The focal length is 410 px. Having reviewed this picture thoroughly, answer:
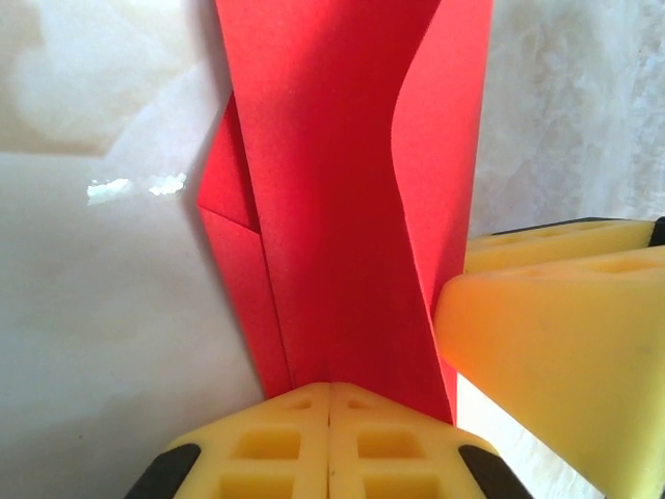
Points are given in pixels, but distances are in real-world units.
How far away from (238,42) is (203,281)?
40 mm

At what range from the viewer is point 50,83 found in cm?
5.4

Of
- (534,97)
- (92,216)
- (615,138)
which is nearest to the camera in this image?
(92,216)

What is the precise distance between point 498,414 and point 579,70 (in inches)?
5.41

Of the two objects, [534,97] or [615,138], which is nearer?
[534,97]

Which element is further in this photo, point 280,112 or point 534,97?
point 534,97

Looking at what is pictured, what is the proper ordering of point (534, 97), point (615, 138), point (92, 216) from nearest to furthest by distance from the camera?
point (92, 216)
point (534, 97)
point (615, 138)

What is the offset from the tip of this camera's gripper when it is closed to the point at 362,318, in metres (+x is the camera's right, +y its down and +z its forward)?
(0.006, -0.022, -0.015)

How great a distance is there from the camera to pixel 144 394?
68 mm

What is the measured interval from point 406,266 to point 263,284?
1.05 inches

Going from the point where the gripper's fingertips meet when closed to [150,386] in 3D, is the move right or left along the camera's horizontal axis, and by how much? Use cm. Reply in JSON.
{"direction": "left", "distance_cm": 3.1}

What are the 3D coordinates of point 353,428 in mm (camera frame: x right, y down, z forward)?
(5, 30, 69)

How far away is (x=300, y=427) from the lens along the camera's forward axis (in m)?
0.069

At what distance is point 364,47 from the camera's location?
6.9 cm

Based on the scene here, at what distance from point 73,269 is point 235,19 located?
0.046m

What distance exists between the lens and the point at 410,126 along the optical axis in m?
0.070

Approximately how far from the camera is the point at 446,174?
77mm

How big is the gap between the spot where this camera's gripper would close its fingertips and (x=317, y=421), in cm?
2.3

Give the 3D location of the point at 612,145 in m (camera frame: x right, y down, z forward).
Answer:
(0.137, -0.052, 0.193)

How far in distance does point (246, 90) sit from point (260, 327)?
1.68 inches

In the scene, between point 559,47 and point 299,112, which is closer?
point 299,112

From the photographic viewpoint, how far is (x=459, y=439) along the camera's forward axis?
2.56 inches

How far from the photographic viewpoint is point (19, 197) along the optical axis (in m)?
0.054

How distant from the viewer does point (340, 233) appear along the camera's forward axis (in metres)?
0.076

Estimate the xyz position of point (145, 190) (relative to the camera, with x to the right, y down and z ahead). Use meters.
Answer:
(-0.028, -0.010, 0.064)

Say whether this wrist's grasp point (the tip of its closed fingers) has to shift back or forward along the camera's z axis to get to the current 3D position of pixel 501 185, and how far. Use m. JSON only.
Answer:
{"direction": "forward", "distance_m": 0.038}
